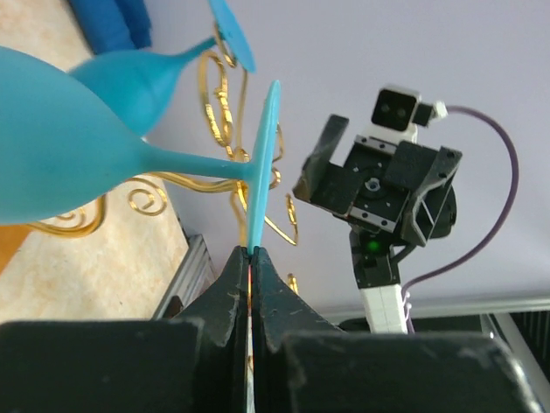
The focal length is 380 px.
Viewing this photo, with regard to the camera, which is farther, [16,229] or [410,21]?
[410,21]

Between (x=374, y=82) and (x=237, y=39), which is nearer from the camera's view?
(x=237, y=39)

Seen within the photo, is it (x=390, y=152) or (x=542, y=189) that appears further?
(x=542, y=189)

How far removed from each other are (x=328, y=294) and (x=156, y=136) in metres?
0.60

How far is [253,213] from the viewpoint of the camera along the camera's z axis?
0.14 metres

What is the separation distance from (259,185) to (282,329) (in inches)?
2.89

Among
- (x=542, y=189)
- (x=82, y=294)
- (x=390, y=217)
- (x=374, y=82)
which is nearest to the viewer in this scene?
(x=390, y=217)

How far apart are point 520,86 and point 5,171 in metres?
0.85

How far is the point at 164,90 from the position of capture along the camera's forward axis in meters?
0.32

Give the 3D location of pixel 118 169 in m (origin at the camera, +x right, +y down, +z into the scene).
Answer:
(-0.064, -0.015, 0.149)

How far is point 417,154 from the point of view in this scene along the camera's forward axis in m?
0.39

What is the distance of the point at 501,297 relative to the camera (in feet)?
3.16

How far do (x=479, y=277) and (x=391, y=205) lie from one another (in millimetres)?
686

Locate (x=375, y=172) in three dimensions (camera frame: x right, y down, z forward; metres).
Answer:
(0.107, -0.036, 0.414)

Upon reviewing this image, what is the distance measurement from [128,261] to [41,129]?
0.57 m

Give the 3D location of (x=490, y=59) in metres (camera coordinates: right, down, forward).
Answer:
(0.397, -0.271, 0.718)

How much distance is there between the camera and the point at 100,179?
14.7 centimetres

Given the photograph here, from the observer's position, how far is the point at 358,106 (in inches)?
31.00

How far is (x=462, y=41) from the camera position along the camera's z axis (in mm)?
708

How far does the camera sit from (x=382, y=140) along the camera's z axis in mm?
421

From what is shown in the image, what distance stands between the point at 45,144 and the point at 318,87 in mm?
703

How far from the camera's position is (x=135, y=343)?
0.03 m

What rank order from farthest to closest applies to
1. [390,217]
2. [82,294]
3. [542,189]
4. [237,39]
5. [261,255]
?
[542,189] > [82,294] > [390,217] > [237,39] > [261,255]
